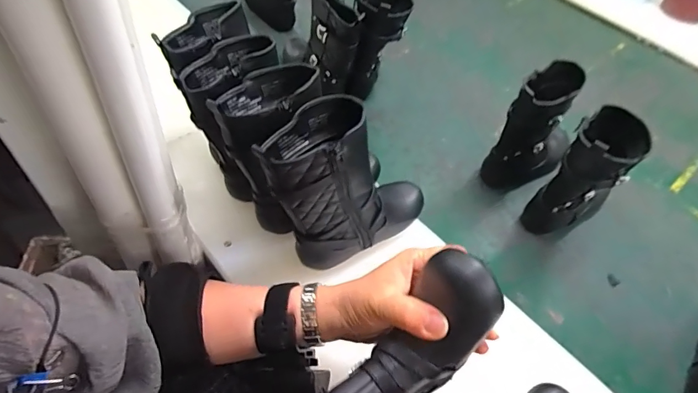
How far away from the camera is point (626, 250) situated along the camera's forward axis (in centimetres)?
63.2

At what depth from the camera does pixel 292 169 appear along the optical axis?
0.36 metres

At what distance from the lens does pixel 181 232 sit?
48.3 cm

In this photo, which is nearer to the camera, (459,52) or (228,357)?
(228,357)

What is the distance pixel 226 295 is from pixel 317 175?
0.13 metres

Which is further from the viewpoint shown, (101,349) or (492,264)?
(492,264)

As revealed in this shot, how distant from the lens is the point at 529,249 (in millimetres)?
617

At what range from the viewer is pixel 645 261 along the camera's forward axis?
0.62 meters

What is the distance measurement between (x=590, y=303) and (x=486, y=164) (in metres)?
0.24

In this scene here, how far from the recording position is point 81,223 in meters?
0.45

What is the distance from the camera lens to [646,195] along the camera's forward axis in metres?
0.71

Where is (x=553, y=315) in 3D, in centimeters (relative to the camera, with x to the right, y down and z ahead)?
(26.3, 15.3, 55.1)

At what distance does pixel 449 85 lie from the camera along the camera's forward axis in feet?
2.84

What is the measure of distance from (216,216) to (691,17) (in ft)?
4.04

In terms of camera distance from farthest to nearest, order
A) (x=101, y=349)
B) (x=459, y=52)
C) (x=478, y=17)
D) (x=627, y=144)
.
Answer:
(x=478, y=17) > (x=459, y=52) > (x=627, y=144) > (x=101, y=349)

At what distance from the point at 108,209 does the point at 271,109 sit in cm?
19.0

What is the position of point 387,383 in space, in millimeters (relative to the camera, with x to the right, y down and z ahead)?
(28, 133, 304)

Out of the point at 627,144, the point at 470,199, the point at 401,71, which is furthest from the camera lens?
the point at 401,71

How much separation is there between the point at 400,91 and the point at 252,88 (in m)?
0.45

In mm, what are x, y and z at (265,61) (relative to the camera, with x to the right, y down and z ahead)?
(-84, -136, 430)

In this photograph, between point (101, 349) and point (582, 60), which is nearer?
point (101, 349)

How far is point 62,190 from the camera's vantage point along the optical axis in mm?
412

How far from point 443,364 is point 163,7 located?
0.92 m
